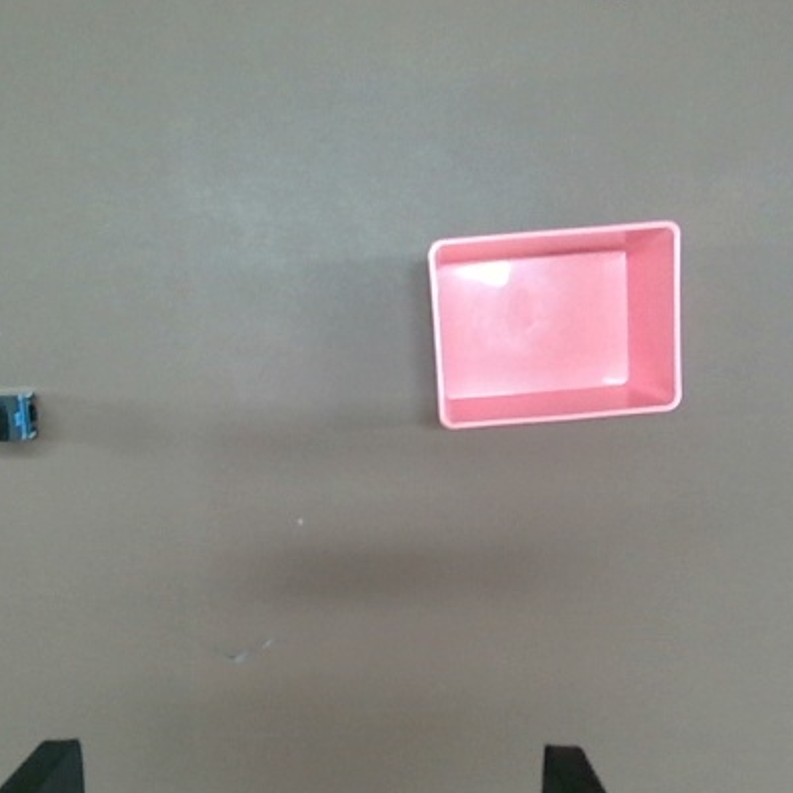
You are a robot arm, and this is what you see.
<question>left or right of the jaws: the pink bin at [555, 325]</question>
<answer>right</answer>
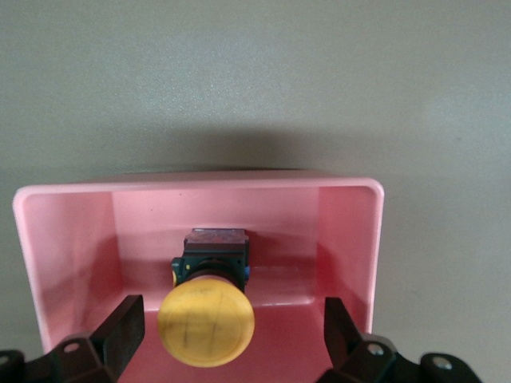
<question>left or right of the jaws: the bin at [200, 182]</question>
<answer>left</answer>
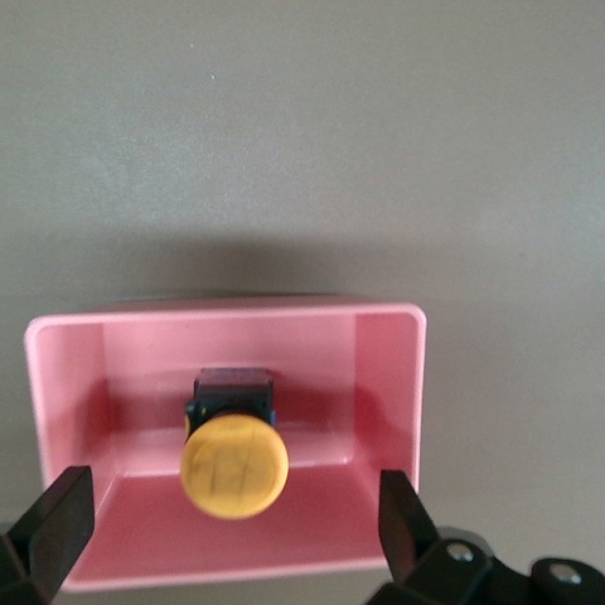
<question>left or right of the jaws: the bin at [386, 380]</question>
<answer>right</answer>
